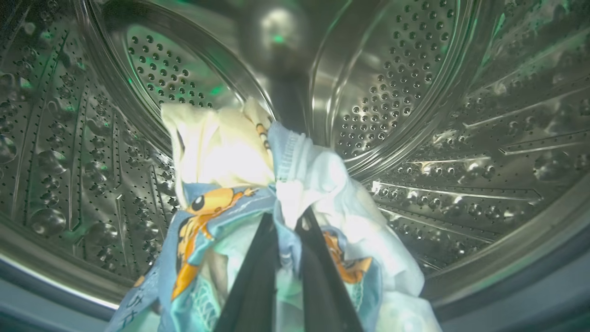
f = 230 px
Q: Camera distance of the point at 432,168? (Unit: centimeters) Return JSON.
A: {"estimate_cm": 27}
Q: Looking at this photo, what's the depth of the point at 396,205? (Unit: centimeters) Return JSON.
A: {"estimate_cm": 28}
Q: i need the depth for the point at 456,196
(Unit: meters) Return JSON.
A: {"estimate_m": 0.23}
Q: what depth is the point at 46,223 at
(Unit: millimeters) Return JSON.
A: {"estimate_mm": 182}
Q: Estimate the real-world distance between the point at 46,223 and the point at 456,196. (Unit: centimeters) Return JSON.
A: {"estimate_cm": 38}
